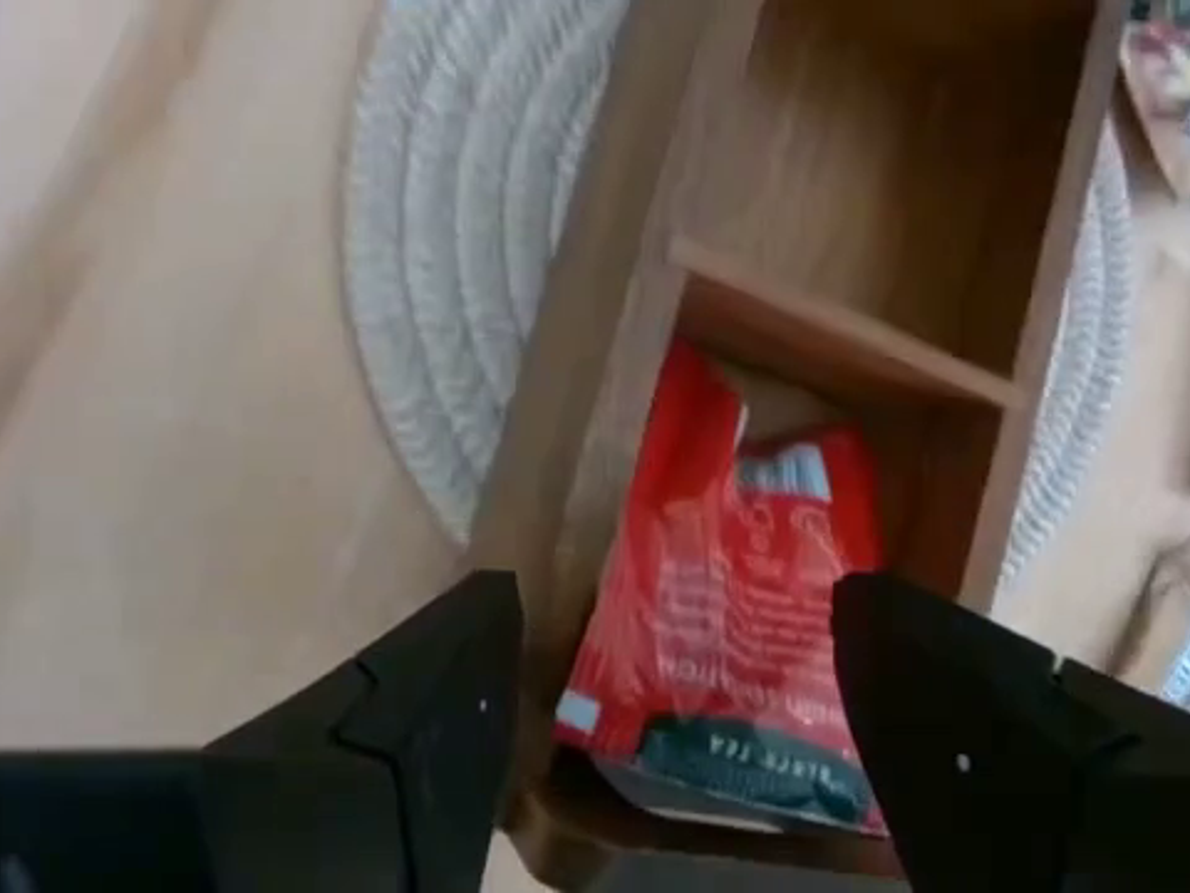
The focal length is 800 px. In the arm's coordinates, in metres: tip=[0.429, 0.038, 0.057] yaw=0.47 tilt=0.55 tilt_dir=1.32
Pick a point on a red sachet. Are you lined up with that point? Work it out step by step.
Red sachet: at (732, 596)
Where the gripper would land: (643, 578)
Gap right in the picture ≈ 0.015 m
Gap up in the picture ≈ -0.003 m
Picture right, in the arm's axes = (cos(yaw), sin(yaw)) = (cos(0.47), sin(0.47)) = (0.892, 0.453)
Picture up, in the arm's axes = (-sin(yaw), cos(yaw)) = (-0.453, 0.892)
Move = gap right × picture right + gap up × picture up = 0.015 × (0.892, 0.453) + (-0.003) × (-0.453, 0.892) = (0.015, 0.004) m
New position = tip + move = (0.429, 0.038) + (0.015, 0.004) = (0.444, 0.042) m
Distance to move = √(0.015² + 0.004²) = 0.016 m
Lined up (within 0.02 m)? 0.016 < 0.02, so yes
